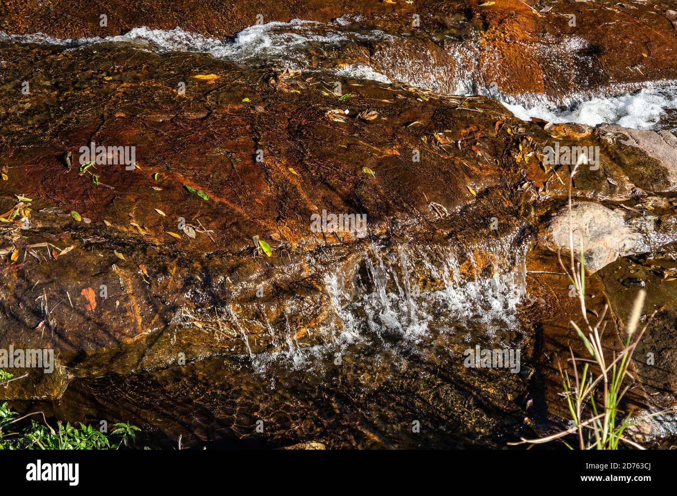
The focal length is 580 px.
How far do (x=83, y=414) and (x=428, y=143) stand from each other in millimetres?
3997

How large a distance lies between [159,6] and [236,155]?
362 centimetres

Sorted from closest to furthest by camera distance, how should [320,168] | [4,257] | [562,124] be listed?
[4,257] < [320,168] < [562,124]

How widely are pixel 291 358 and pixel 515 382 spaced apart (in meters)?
1.86

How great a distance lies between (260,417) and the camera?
4398 millimetres

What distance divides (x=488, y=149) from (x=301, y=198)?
84.4 inches

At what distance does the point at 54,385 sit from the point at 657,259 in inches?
224

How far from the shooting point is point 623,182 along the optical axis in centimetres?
627

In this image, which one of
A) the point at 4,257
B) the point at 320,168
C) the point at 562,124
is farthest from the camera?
the point at 562,124

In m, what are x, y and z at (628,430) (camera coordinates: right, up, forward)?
(2.10, -1.32, 4.20)

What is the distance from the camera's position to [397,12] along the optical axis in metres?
8.41

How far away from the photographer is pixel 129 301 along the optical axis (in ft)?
15.1

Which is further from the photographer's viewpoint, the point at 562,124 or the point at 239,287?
the point at 562,124

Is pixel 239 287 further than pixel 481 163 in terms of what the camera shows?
No

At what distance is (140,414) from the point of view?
4348 mm

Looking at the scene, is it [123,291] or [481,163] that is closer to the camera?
[123,291]

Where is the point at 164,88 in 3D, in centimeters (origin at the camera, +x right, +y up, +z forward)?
(-185, 170, 621)

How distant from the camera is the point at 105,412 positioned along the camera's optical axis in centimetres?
435

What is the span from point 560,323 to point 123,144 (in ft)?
14.1

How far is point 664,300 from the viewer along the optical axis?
5422 mm

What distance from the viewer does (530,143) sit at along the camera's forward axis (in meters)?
6.22

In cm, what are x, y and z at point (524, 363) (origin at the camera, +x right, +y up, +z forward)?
(157, -97, 491)

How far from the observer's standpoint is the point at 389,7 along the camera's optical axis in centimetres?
847
